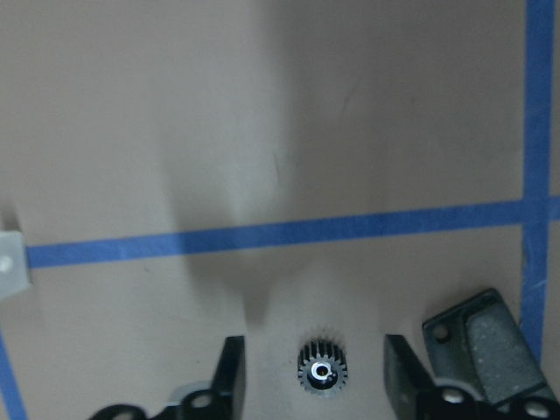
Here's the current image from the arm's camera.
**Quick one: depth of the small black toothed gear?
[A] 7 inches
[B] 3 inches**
[A]

